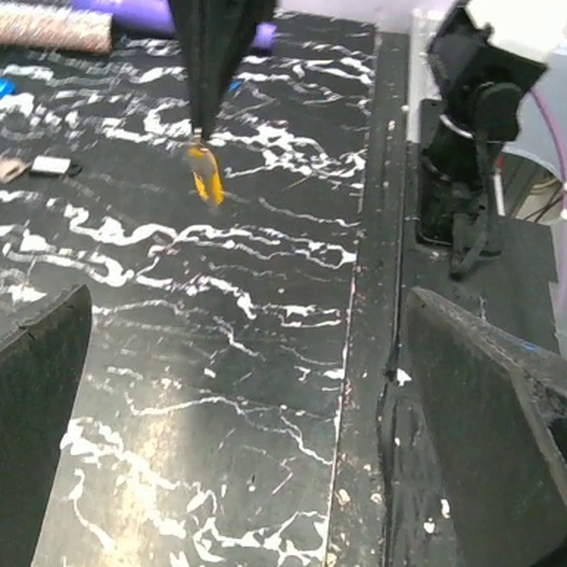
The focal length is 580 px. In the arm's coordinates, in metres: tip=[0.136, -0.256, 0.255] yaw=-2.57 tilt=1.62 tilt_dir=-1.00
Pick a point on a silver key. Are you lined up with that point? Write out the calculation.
Silver key: at (12, 164)
Where the gripper would land if lowered straight down: (226, 549)
Gap right in the picture ~ -0.202 m
Gap up in the picture ~ 0.302 m
Picture right, in the arm's axes = (cos(yaw), sin(yaw)) = (cos(-2.57), sin(-2.57)) = (-0.841, -0.541)
Picture up, in the arm's axes = (-sin(yaw), cos(yaw)) = (0.541, -0.841)
Move = gap right * picture right + gap up * picture up = -0.202 * (-0.841, -0.541) + 0.302 * (0.541, -0.841) = (0.333, -0.145) m
New position = tip + move = (0.136, -0.256) + (0.333, -0.145) = (0.469, -0.401) m
Distance to move = sqrt(0.333**2 + (-0.145)**2) = 0.363 m
Lined up (within 0.02 m)? 0.363 >= 0.02, so no
